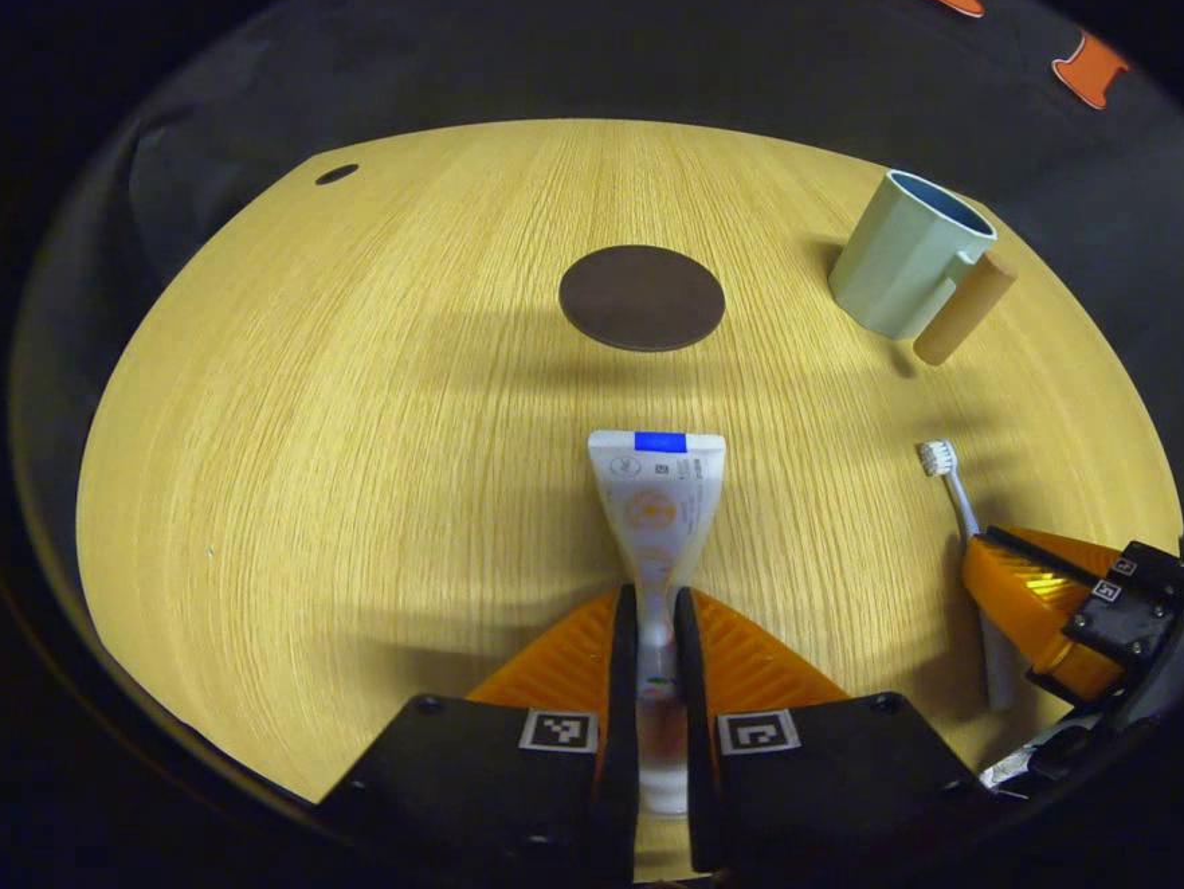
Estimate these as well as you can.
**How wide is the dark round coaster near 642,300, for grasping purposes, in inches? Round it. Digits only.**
4

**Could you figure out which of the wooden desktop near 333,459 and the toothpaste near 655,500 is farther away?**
wooden desktop

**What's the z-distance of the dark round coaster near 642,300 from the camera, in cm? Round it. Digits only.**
24

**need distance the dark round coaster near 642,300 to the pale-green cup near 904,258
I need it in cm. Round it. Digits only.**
16

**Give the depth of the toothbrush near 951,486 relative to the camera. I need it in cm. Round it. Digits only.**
20

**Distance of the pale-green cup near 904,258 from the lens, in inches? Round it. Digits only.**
8

